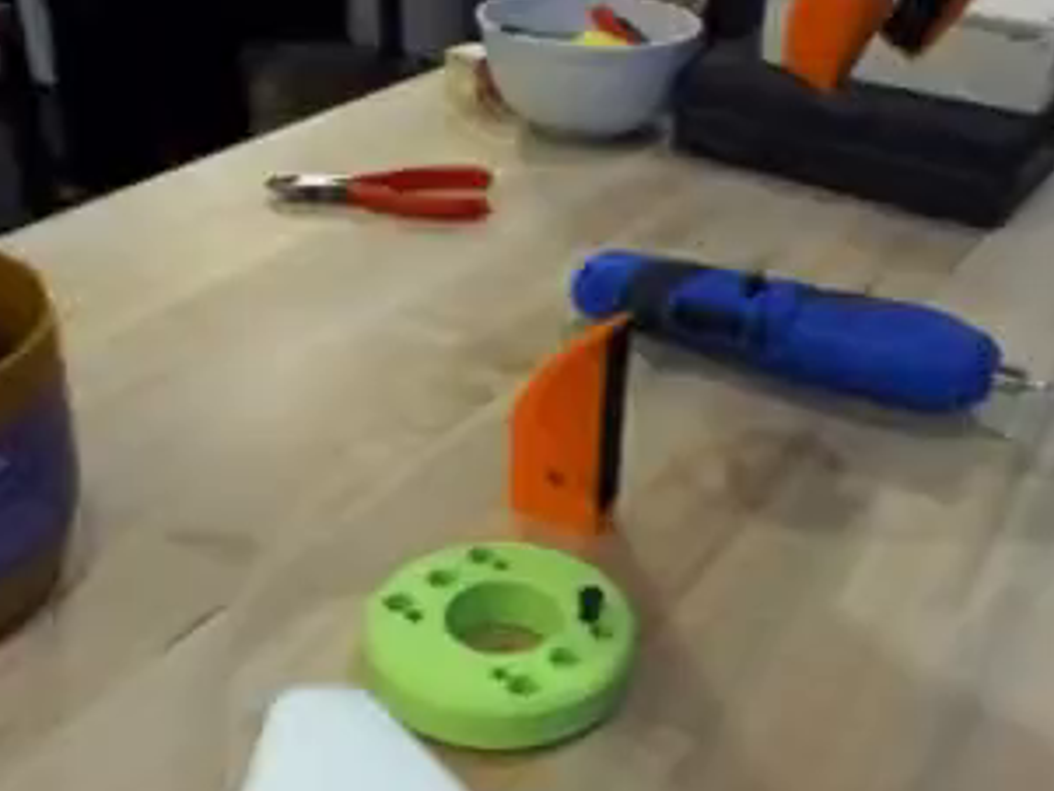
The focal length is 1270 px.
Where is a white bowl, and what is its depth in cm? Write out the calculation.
Pixel: (586, 64)
Opposite edges: (488, 63), (688, 63)
Span in the image = 688 - 488 = 200 px
Real span ≈ 13.2 cm
Distance from the camera = focal length × real span / span in the image = 1270 × 13.2 / 200 = 83.8 cm
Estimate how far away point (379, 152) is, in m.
0.839
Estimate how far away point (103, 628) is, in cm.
43.6
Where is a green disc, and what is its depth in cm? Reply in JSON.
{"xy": [502, 645], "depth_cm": 43.3}
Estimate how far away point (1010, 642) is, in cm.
45.9
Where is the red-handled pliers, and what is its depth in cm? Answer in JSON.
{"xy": [386, 187], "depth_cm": 76.9}
